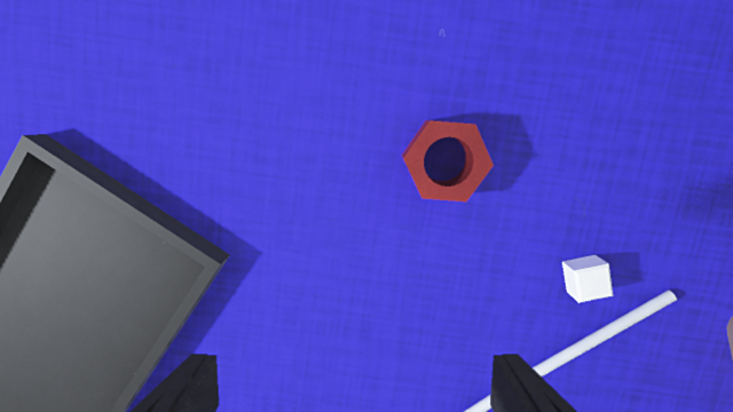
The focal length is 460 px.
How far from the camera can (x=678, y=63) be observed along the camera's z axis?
0.232 m

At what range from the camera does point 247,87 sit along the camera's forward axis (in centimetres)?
24.0

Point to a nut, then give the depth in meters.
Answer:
(467, 173), 0.229 meters

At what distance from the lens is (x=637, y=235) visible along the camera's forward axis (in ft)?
0.819

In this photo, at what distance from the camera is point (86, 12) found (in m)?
0.235

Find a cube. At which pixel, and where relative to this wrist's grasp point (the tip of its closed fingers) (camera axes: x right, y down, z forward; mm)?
(588, 278), offset (118, -6, 121)

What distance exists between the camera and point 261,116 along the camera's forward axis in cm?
24.3

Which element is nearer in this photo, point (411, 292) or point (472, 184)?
point (472, 184)

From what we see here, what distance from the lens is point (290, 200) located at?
251 millimetres

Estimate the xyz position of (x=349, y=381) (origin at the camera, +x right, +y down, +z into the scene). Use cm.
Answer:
(-1.0, 10.5, 27.2)

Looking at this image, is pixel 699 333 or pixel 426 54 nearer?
pixel 426 54

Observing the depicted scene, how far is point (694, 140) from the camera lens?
0.784ft

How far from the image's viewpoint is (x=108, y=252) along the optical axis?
0.842 ft

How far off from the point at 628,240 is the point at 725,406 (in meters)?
0.121

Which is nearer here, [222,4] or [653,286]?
[222,4]

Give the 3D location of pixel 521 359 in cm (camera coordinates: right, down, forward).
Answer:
(3.8, 3.8, 11.2)

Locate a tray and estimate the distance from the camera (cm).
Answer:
[87,283], 26.1 cm

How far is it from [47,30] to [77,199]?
0.293 feet

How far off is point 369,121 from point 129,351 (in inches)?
7.64

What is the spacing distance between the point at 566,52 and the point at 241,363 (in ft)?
0.819
